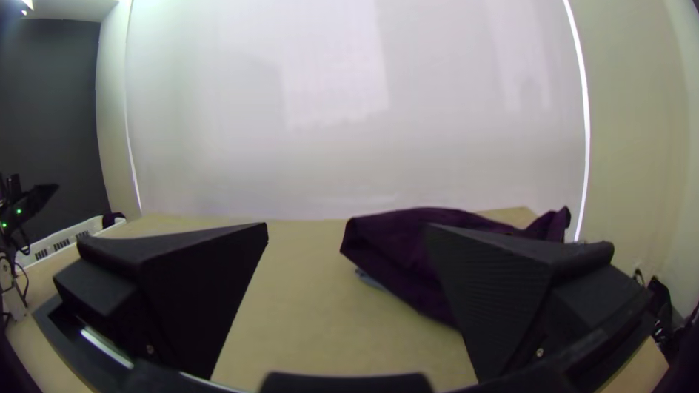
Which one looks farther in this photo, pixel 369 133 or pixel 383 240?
pixel 369 133

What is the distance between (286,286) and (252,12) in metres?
0.793

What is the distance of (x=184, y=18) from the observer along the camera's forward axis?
2.208ft

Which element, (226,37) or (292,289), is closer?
(292,289)

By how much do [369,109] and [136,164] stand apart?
1175 millimetres

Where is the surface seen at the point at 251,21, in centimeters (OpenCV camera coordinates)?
(-31.8, -54.8, 62.7)

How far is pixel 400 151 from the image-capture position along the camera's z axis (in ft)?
2.116

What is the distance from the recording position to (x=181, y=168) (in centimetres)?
84.3

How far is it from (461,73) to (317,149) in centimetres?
44.3

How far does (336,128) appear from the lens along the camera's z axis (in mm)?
667

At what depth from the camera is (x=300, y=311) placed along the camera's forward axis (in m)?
0.305

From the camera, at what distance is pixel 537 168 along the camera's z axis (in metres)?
0.565

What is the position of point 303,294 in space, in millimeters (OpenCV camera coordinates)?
(-65, 141, 340)

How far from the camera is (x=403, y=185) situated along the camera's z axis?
2.189 feet

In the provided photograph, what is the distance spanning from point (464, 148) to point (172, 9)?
1268mm

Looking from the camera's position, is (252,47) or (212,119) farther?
(212,119)

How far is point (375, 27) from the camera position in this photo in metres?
0.564
